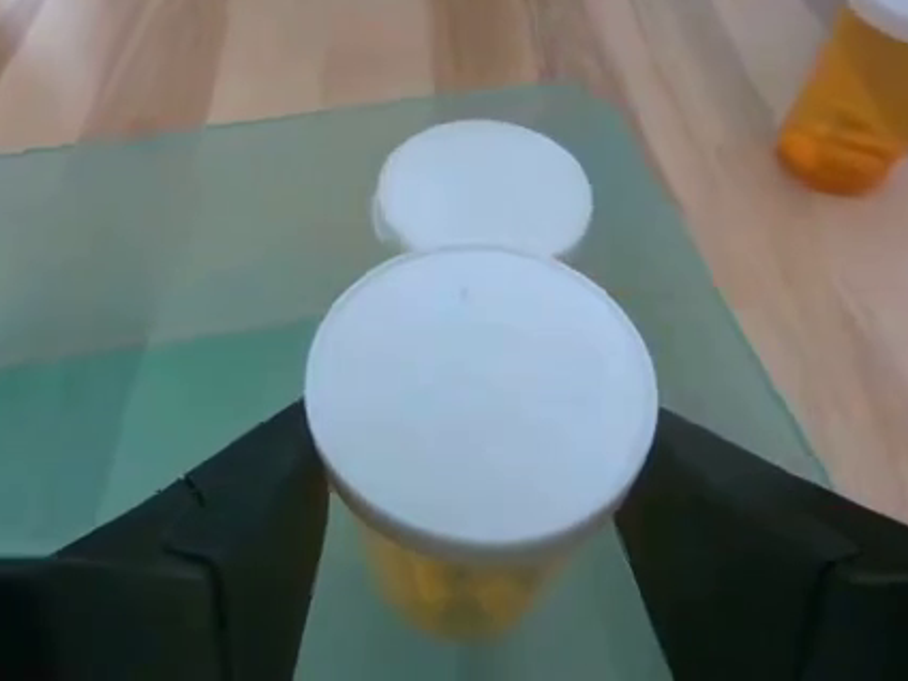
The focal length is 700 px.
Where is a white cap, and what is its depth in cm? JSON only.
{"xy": [482, 384], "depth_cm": 8.4}
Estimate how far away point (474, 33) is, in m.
0.306
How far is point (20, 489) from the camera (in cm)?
17.4
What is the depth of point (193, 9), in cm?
31.8
